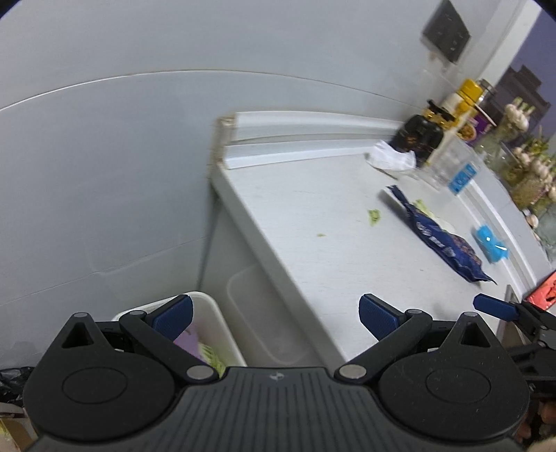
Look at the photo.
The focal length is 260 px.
What is the distance between the camera and the point at (84, 173)?
[A] 367 millimeters
[B] 183 millimeters
[C] 736 millimeters
=> [B]
What is the distance between the camera and the point at (376, 150)?
[A] 375 millimeters
[B] 776 millimeters
=> [A]
What is the distance between the camera and the point at (200, 263)?
[A] 265 millimeters
[B] 1387 millimeters
[C] 461 millimeters
[D] 799 millimeters
=> [C]
What is the distance between the camera and the point at (480, 181)?
[A] 451 millimeters
[B] 697 millimeters
=> [A]
What is the distance between the camera and the point at (372, 227)?
[A] 1074 millimeters
[B] 152 millimeters
[C] 292 millimeters
[D] 560 millimeters
=> [C]
